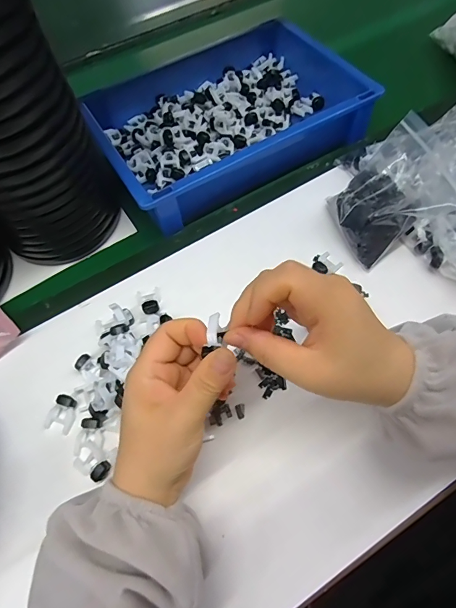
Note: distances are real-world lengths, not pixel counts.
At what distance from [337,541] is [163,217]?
0.327 meters

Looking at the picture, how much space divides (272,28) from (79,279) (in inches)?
16.78

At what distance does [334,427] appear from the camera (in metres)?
0.324

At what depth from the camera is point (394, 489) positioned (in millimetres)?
299

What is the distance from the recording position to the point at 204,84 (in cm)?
53.0

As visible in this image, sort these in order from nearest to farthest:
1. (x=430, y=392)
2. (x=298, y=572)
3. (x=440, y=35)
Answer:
(x=430, y=392) < (x=298, y=572) < (x=440, y=35)

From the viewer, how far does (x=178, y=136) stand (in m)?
0.475

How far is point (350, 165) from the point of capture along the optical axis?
1.489 feet

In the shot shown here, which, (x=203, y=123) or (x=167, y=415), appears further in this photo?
(x=203, y=123)

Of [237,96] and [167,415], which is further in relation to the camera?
[237,96]

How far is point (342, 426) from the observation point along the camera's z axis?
32.3cm

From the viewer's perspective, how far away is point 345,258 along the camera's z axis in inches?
15.87

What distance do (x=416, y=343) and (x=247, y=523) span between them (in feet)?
0.596

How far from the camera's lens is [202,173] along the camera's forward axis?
45.5 centimetres

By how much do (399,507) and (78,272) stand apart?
0.373 m

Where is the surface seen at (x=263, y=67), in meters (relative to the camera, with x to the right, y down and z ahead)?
(0.049, -0.330, 0.550)

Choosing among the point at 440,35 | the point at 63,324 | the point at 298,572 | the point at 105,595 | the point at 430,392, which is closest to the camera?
the point at 105,595

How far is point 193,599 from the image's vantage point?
22.3cm

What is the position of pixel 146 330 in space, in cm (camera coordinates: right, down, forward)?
(-7.7, 2.5, 37.4)

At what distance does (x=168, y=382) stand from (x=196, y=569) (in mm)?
109

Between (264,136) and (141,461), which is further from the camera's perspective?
(264,136)

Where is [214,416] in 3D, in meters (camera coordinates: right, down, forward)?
(-0.012, 0.095, 0.334)

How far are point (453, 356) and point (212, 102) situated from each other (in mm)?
433
